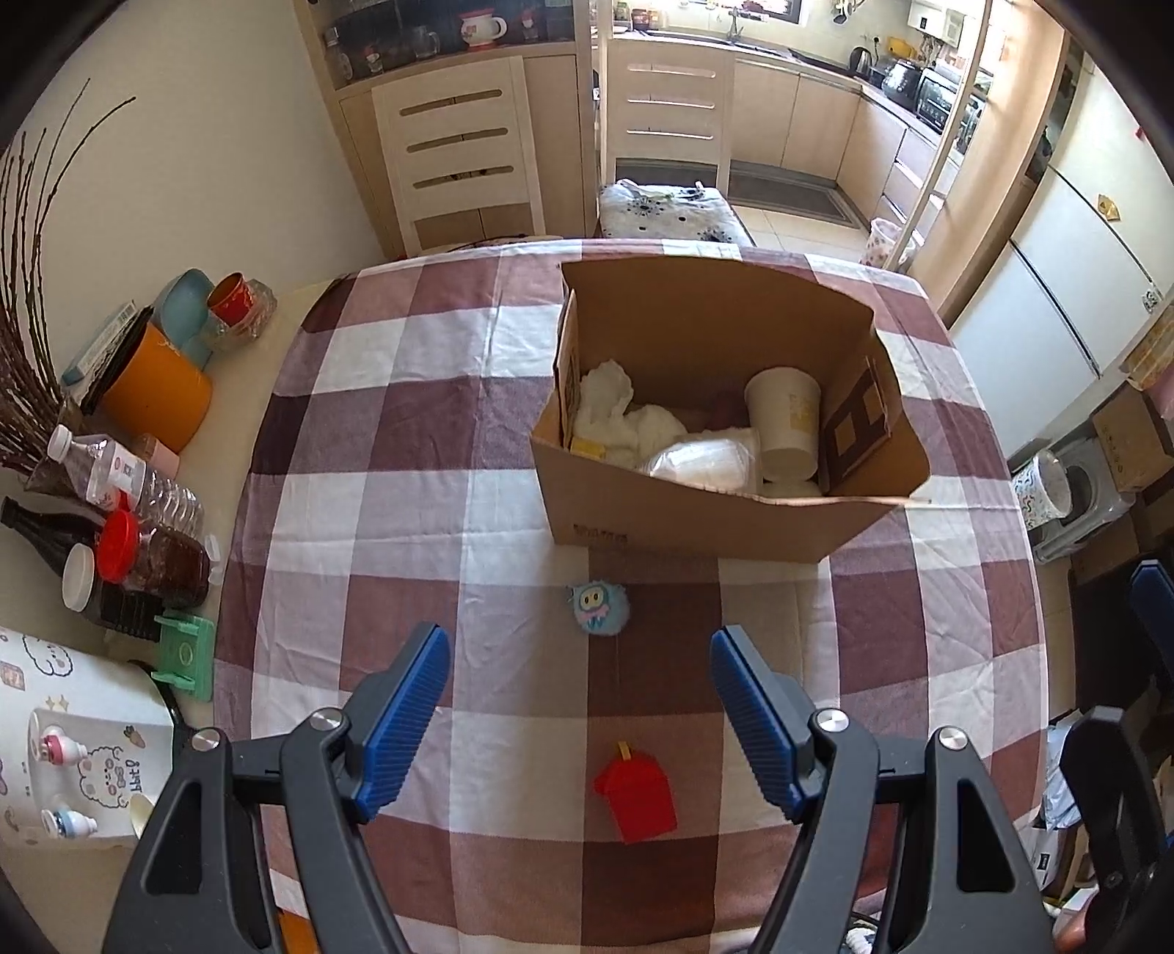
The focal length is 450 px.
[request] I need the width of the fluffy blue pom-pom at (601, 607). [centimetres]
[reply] Somewhere near 4.3 cm.
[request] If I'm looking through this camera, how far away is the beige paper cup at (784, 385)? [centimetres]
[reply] 34.9 cm or so.
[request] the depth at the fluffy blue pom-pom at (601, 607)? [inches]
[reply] About 12.9 in.
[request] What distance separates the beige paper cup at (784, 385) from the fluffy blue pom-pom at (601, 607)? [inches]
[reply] 9.4 in or so.
